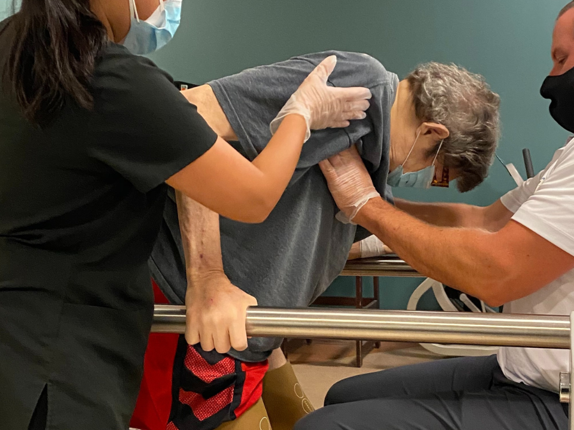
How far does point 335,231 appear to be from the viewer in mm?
1505

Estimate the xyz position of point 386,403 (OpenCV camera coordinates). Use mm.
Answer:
(204, 385, 1290)

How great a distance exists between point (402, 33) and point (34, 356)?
393 centimetres

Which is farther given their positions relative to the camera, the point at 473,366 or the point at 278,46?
the point at 278,46

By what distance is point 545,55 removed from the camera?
4.11 meters

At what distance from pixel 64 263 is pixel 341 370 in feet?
10.6

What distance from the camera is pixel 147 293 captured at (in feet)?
3.39

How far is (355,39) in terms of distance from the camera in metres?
4.48

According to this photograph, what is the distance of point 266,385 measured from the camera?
5.40 feet

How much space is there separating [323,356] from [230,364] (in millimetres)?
3025

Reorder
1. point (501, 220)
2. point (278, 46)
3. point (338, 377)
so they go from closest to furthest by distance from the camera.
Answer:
point (501, 220) < point (338, 377) < point (278, 46)

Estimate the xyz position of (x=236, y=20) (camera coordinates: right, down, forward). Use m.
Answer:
(-0.37, -1.43, 4.71)

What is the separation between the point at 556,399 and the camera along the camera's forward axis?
1235 millimetres

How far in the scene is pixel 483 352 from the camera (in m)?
3.97

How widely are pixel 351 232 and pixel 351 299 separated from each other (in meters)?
2.98

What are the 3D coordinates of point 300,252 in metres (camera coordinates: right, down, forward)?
(0.03, 0.08, 1.37)

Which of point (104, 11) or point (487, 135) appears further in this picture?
point (487, 135)

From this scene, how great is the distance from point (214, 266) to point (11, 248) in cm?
37

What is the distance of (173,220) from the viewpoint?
1321 millimetres

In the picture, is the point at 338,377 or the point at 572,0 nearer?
the point at 572,0

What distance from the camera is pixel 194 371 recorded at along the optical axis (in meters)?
1.31

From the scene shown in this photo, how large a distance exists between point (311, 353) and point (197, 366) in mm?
3120

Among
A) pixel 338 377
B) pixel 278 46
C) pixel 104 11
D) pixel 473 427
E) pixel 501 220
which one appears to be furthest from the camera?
pixel 278 46
